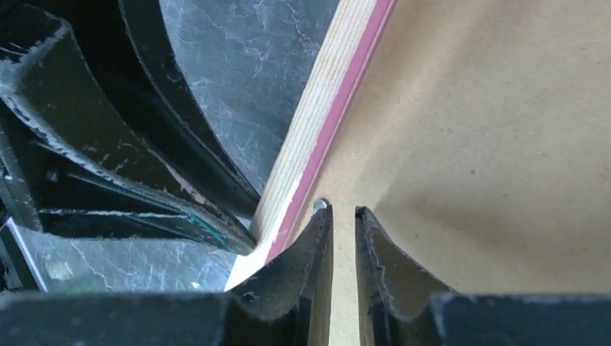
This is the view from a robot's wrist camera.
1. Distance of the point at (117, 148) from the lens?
Somewhere near 13.3 centimeters.
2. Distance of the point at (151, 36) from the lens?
Somewhere near 13.9 centimeters.
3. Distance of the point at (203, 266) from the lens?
Somewhere near 25.3 centimeters.
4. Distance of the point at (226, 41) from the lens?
Somewhere near 22.7 centimeters.
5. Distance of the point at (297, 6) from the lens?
Somewhere near 19.4 centimeters.
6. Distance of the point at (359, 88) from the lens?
Somewhere near 16.4 centimeters.
